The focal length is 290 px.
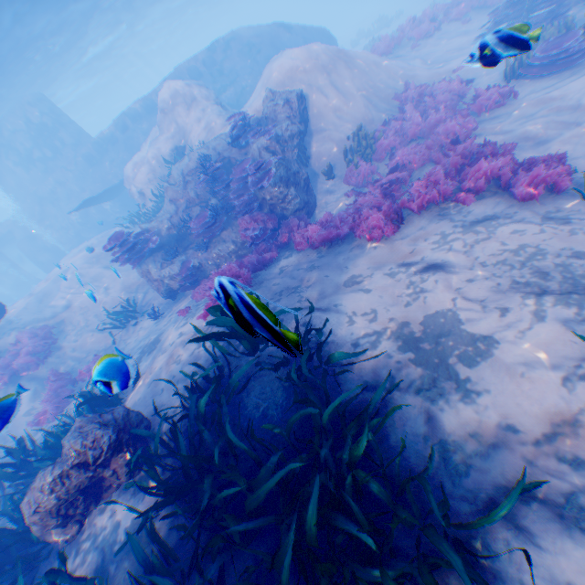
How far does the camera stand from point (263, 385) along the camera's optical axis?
4695 mm

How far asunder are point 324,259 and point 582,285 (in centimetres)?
437

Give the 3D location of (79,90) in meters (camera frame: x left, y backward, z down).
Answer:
(27.16, -37.38, -25.87)

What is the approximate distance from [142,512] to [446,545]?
3329 mm

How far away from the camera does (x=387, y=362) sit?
435 cm

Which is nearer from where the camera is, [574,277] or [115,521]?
[574,277]

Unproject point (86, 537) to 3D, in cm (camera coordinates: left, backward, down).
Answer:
(319, -453, 380)

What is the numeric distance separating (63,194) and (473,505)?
31300 millimetres

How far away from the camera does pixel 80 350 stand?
11.5 m

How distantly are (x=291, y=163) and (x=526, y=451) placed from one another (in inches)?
377

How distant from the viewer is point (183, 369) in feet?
19.3

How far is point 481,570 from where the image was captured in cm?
271

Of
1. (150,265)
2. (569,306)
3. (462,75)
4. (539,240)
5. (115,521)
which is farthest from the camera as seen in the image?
(462,75)

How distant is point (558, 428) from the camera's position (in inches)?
124

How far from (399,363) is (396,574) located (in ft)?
7.63

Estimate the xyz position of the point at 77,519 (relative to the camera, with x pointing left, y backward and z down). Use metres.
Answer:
(3.42, -4.64, 3.60)

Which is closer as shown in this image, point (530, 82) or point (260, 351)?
point (260, 351)

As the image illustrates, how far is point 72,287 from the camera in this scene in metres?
13.3

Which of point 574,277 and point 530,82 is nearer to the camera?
point 574,277

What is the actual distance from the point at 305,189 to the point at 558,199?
6948mm

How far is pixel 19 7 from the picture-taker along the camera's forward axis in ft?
53.5

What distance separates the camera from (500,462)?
3.16m

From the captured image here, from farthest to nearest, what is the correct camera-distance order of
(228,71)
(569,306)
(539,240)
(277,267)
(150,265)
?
1. (228,71)
2. (150,265)
3. (277,267)
4. (539,240)
5. (569,306)
